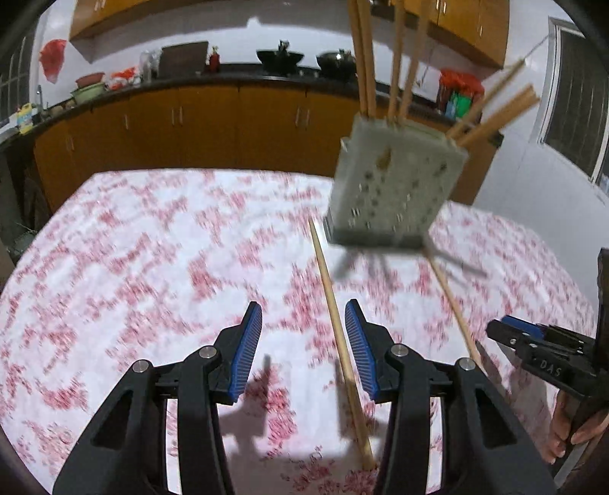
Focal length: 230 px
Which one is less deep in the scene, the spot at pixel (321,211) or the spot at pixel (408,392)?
The spot at pixel (408,392).
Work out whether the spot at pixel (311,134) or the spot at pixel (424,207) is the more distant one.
The spot at pixel (311,134), by depth.
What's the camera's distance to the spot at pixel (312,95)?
I'd say 112.2cm.
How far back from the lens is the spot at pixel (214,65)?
I'd say 128.0cm.
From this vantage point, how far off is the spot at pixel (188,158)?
Maybe 131.1cm.
